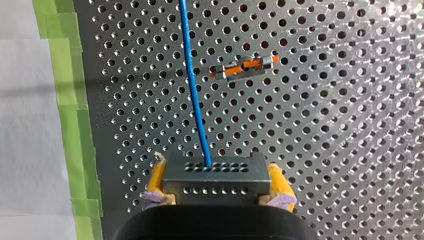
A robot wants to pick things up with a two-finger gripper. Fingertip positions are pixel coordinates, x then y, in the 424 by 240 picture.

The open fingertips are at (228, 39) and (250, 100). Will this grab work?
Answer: Yes

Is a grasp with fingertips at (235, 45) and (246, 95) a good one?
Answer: Yes

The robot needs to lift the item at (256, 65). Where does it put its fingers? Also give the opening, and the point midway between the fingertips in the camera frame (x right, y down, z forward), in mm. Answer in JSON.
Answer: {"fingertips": [[239, 45], [250, 93]], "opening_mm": 34, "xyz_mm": [22, -41, 210]}

